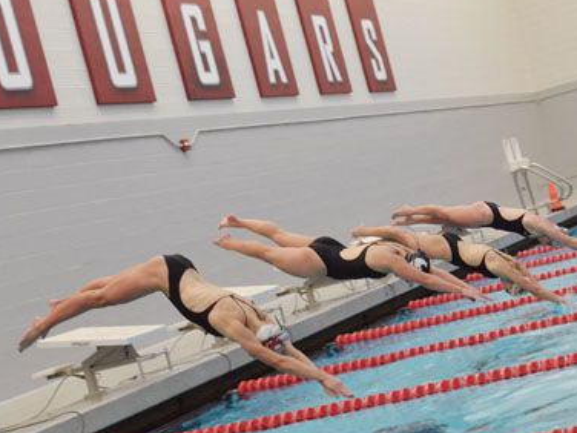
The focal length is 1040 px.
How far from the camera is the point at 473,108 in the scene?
55.6 ft

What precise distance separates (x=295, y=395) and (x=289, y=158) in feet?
17.3

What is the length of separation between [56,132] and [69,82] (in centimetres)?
55

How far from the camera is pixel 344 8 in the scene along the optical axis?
1376 cm

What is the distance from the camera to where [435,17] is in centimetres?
1661

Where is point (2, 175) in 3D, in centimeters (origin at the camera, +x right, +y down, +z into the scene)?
(-217, -31, 803)

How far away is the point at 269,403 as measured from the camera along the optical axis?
6.59 metres

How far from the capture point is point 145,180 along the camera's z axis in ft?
30.9

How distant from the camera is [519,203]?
17.7 metres

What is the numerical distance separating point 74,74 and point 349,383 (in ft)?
13.0

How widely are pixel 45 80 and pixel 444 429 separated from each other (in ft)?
16.8

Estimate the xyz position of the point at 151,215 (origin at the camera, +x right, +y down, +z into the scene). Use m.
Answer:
(-1.23, -0.01, 9.39)

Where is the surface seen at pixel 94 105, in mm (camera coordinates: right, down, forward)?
(-1671, -960, 9082)

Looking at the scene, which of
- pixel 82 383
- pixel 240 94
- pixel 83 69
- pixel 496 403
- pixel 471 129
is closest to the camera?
pixel 496 403

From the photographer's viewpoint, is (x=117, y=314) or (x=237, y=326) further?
(x=117, y=314)

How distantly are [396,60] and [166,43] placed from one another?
216 inches

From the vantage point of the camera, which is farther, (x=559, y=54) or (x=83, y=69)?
(x=559, y=54)

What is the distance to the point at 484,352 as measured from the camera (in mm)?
6449

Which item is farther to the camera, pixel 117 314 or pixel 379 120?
pixel 379 120

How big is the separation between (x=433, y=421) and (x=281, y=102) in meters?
7.12

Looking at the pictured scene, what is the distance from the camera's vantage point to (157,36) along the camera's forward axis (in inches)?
394

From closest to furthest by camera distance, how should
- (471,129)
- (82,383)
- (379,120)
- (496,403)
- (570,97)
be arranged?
(496,403)
(82,383)
(379,120)
(471,129)
(570,97)

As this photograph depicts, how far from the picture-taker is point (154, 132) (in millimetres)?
9634
